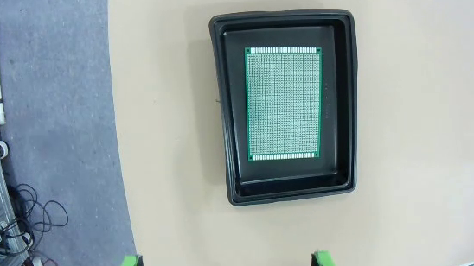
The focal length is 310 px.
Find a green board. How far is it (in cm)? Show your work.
Position in the image: (284, 74)
Opposite edges: (283, 47), (283, 159)
Span in the image = 159 - 47 = 112 px
Physical span: about 11.8 cm
Distance = focal length * physical span / span in the image = 310 * 11.8 / 112 = 32.7 cm
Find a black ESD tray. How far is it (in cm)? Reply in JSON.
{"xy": [263, 181], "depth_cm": 34.1}
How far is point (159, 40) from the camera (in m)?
0.294
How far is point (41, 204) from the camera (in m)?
1.323
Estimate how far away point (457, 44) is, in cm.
29.1
